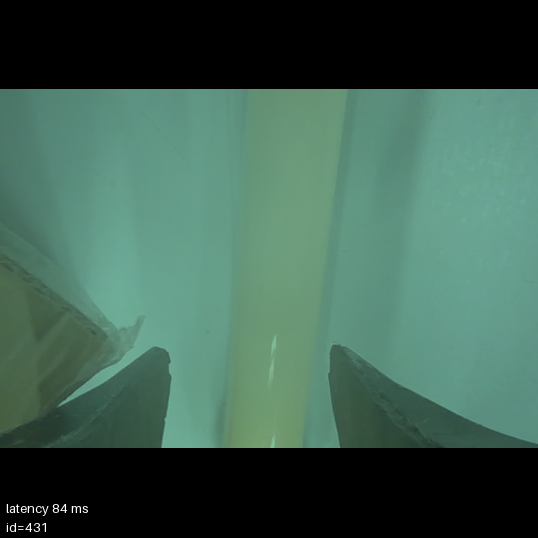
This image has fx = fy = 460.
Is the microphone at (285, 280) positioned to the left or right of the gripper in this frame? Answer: Right.
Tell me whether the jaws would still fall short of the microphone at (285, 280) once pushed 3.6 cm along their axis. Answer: No.
